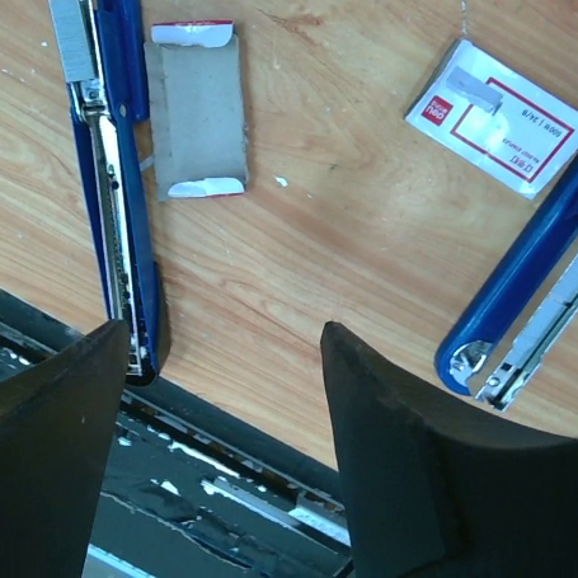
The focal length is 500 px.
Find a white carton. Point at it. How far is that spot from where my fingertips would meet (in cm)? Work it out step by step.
Where the fingertips would meet: pixel (223, 335), depth ≈ 14.9 cm
White carton: pixel (487, 113), depth ≈ 20.9 cm
Forward = object depth − fingertip depth = 20.9 − 14.9 = 6.0 cm
Right of the fingertips ≈ 10.9 cm
Down from the fingertips ≈ -8.6 cm
Straight-line distance = √(forward² + right² + down²) = √(6.0² + 10.9² + (-8.6)²) = 15.1 cm
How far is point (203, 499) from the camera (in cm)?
32.5
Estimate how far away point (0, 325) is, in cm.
31.3
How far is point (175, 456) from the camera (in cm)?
31.7
